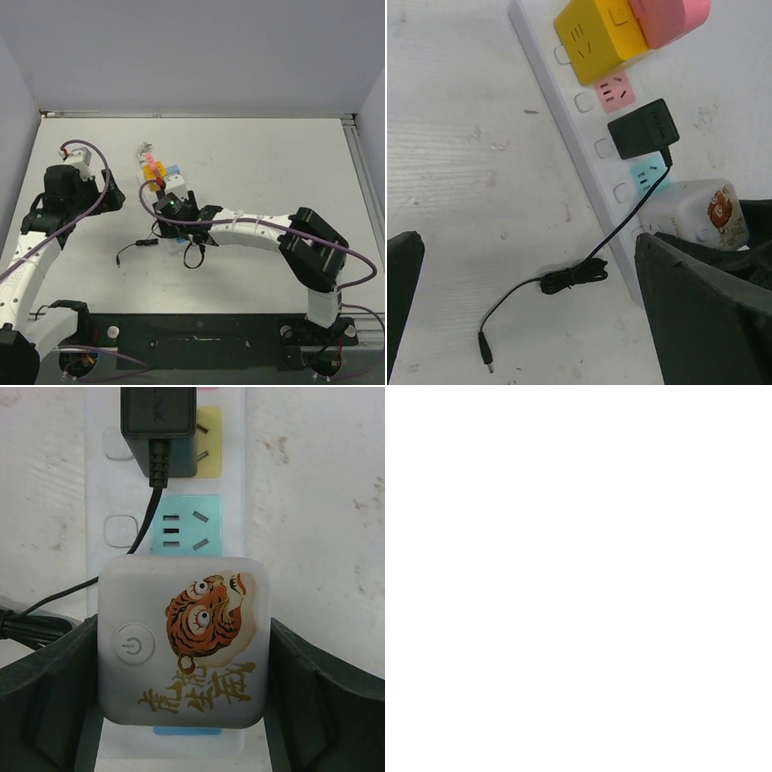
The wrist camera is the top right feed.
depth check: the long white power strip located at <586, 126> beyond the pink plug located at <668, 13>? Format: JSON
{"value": true}
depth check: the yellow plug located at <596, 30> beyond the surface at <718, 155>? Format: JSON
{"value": false}
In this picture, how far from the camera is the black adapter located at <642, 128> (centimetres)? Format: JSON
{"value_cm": 28.2}
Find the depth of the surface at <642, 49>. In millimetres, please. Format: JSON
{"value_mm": 260}
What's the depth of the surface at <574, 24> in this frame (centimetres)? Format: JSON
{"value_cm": 27.6}
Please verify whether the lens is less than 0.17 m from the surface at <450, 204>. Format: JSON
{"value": false}
